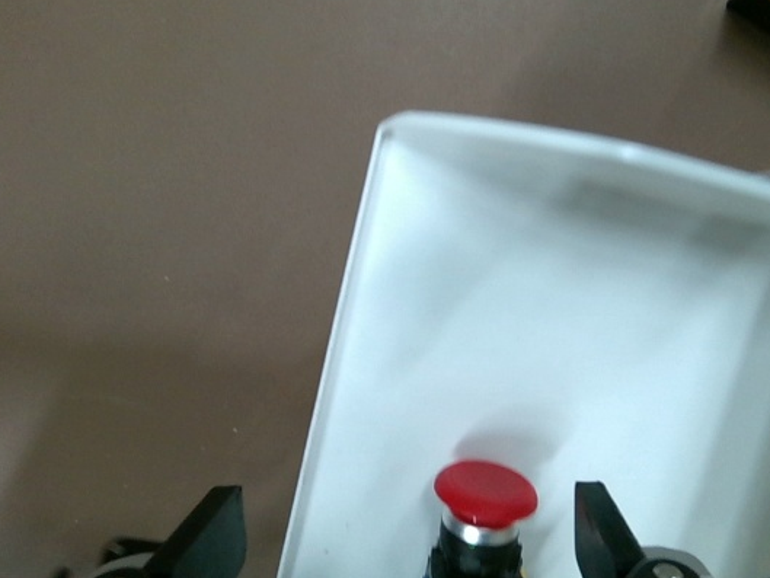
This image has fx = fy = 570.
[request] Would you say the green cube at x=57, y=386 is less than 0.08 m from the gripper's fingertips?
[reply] I can't find the green cube in this picture.
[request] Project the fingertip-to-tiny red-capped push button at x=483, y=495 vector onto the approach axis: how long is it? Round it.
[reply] about 0.03 m
